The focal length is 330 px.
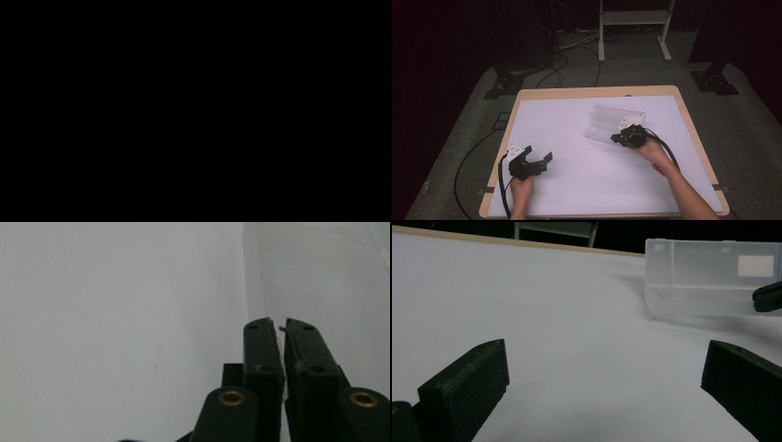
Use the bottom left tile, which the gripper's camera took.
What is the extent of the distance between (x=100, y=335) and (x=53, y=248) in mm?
67

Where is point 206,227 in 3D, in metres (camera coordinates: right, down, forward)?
(0.008, -0.067, 0.209)

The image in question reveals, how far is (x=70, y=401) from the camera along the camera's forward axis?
6.47 inches

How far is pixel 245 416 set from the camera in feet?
0.215

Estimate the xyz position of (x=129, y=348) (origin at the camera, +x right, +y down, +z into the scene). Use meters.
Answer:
(-0.033, 0.008, 0.175)

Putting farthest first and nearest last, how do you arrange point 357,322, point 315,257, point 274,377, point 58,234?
point 58,234 → point 315,257 → point 357,322 → point 274,377

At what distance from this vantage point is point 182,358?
17.1 cm

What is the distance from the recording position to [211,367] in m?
0.168

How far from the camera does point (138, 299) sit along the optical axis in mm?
187

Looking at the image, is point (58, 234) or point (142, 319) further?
point (58, 234)

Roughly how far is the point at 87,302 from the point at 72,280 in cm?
1.8

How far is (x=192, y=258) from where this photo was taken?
19.9cm

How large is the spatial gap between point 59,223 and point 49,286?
47 millimetres

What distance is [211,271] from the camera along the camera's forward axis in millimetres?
194

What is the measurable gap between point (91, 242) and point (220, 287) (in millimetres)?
83

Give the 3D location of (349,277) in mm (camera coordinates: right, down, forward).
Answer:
(83, -29, 165)

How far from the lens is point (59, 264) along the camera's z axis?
0.199 meters

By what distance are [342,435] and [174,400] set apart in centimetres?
10.8

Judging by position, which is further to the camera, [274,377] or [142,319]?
[142,319]

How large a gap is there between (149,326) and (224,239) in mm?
74

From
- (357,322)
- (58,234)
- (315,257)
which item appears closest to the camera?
(357,322)

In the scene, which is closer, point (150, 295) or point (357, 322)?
point (357, 322)

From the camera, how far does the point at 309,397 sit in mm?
68
